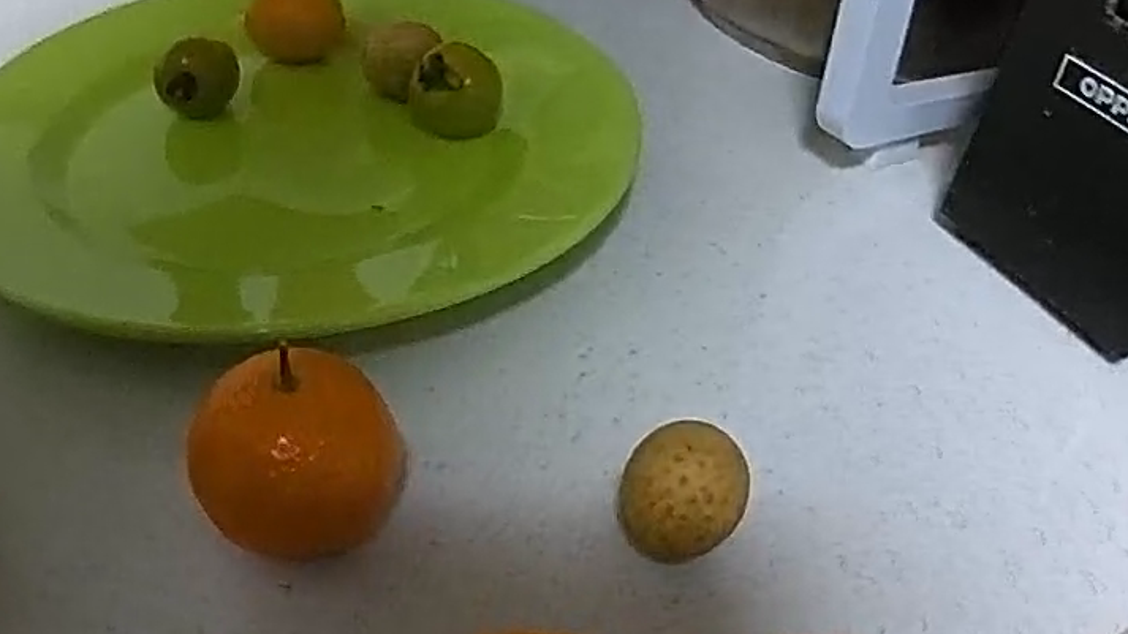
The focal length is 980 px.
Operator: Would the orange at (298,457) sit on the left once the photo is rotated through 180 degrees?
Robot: No
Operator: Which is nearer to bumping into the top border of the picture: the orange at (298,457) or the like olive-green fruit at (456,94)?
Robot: The like olive-green fruit
